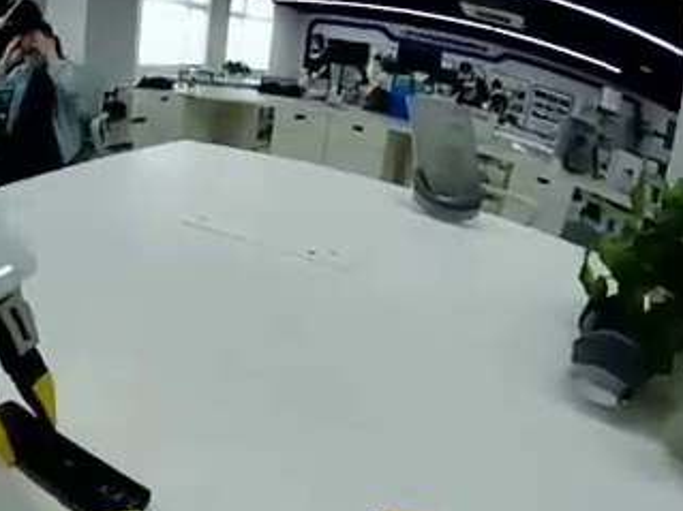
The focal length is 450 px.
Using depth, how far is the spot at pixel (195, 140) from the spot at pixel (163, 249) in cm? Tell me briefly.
roughly 290.6 cm

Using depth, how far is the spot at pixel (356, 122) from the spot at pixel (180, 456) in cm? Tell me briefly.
roughly 261.4 cm

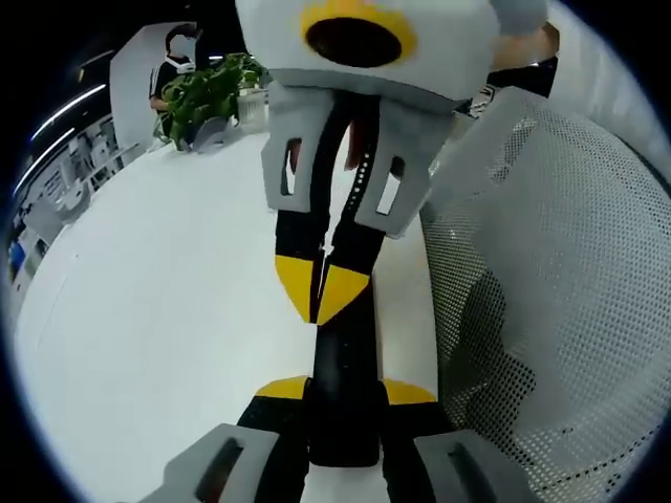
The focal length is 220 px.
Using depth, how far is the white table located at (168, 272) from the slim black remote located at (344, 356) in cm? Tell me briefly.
roughly 19.0 cm

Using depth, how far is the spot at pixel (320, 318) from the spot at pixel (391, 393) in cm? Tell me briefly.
roughly 6.2 cm

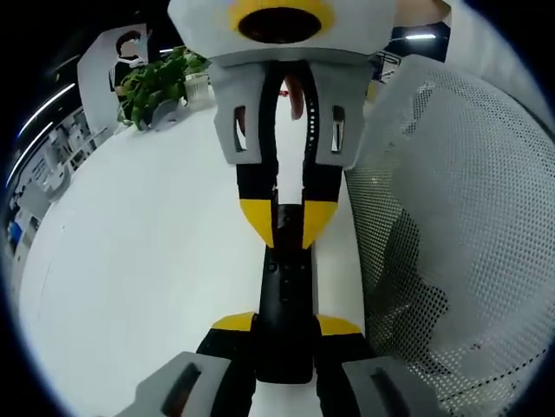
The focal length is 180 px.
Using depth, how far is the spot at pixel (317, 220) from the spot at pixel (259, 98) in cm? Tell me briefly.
roughly 8.1 cm

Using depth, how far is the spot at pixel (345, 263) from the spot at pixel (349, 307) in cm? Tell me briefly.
roughly 3.9 cm

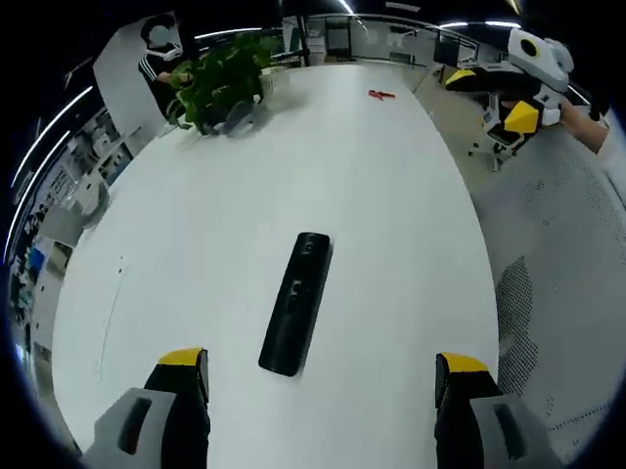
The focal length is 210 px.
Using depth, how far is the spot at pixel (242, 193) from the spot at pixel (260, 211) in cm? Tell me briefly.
roughly 5.9 cm

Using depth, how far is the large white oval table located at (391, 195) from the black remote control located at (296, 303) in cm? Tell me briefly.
roughly 19.2 cm

